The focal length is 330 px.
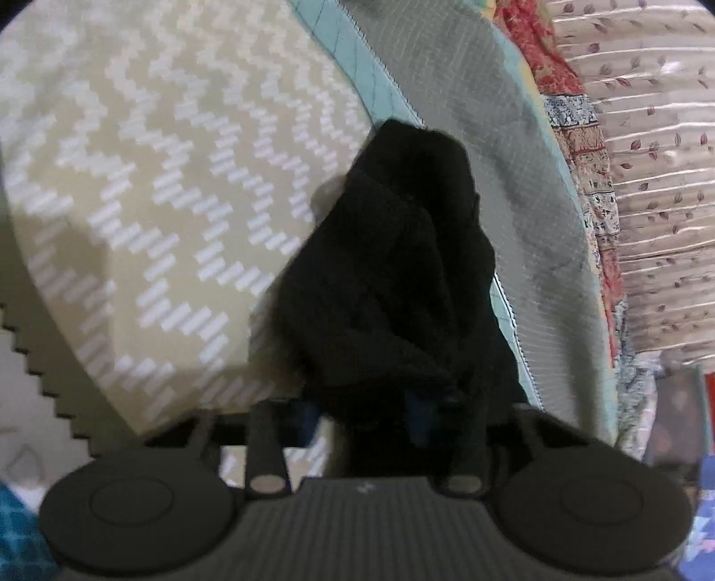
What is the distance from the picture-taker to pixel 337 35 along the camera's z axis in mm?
252

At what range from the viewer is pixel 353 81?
0.253 m

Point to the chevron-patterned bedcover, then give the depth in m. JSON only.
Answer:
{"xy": [157, 188], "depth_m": 0.121}

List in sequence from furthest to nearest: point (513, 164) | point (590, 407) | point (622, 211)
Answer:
point (622, 211) → point (590, 407) → point (513, 164)

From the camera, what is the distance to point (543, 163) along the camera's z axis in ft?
1.371

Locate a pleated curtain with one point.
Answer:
[648, 179]

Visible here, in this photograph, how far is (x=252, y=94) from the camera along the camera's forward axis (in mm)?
171

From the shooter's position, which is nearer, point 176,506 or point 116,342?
point 176,506

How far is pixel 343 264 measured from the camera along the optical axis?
0.184 m

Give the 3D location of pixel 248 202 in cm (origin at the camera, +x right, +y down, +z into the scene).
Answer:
(-6.1, -5.4, 15.8)

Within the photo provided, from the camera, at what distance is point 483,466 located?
0.063 metres

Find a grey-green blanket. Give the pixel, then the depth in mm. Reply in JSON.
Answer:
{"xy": [492, 134], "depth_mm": 398}

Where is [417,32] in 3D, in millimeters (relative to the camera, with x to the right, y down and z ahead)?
(65, -358, 323)

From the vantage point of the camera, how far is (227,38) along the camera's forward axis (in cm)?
16.2

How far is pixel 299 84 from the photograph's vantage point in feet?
0.668

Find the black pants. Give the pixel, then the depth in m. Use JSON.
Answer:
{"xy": [393, 268], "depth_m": 0.197}

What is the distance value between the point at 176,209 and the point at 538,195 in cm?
47.0

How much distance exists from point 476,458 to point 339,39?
0.358 m

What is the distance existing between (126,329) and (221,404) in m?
0.051

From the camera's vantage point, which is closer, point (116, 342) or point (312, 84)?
point (116, 342)

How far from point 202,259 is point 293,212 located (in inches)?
2.47
